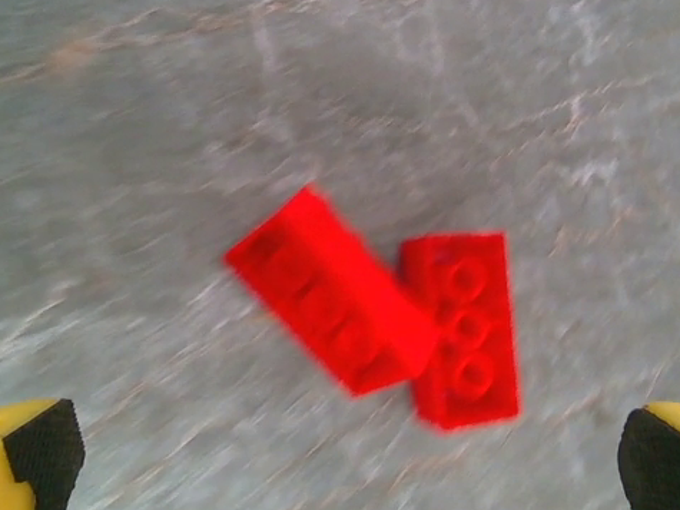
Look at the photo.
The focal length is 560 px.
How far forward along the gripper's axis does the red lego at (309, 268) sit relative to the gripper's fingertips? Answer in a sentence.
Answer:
Moving straight along its axis, the tool tip reaches the level of the red lego at (309, 268) after 7.0 cm.
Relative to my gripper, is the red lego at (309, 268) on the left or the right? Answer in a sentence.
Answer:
Horizontally, the red lego at (309, 268) is offset from the gripper to the left.
